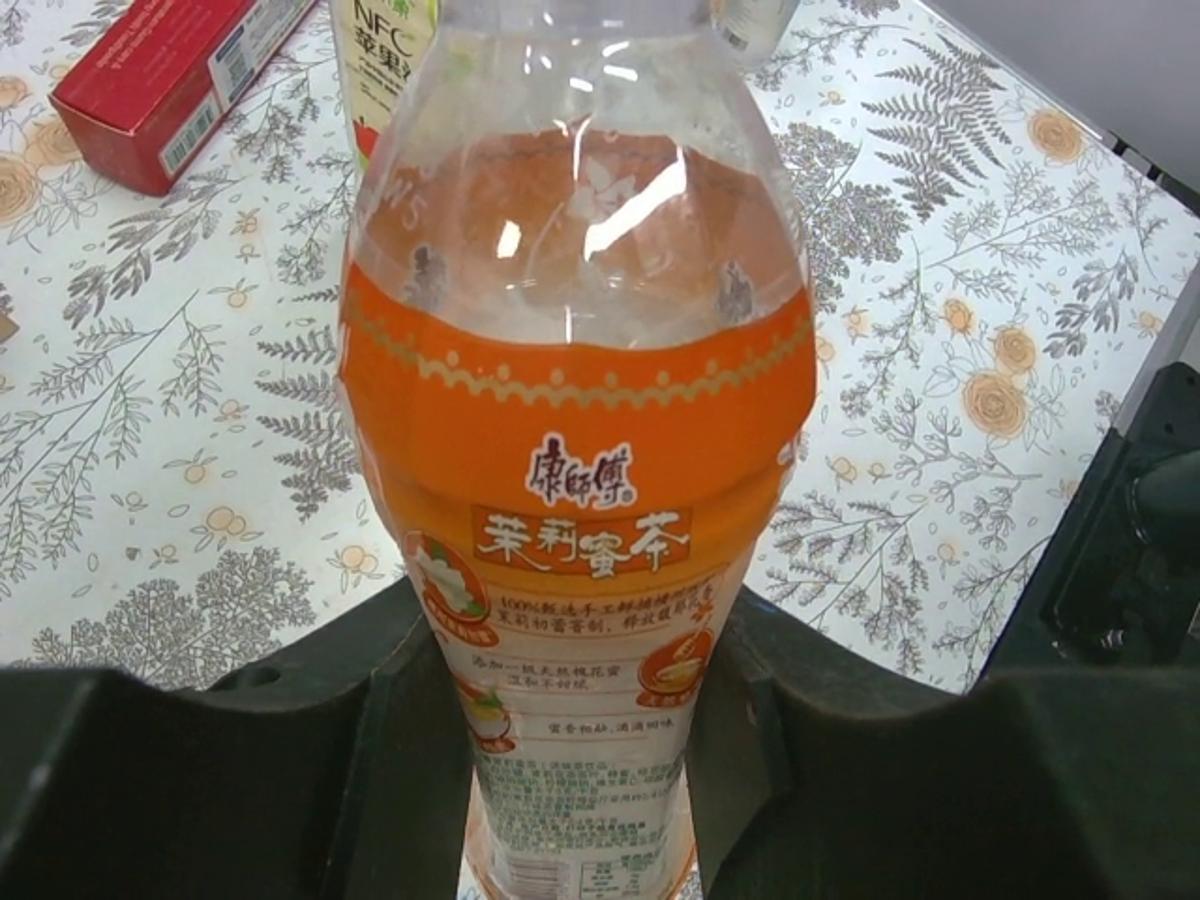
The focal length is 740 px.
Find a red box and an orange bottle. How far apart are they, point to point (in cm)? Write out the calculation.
Red box: pixel (156, 85), depth ≈ 32.7 cm
Orange bottle: pixel (582, 366), depth ≈ 6.6 cm
Gap in the image plane ≈ 25.0 cm
Depth gap = 32.7 - 6.6 = 26.1 cm
Total distance = sqrt(gap in the image plane^2 + depth gap^2) = sqrt(25.0^2 + 26.1^2) = 36.1 cm
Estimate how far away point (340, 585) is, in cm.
32.3
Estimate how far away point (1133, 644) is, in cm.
38.0
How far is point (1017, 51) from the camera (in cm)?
53.5
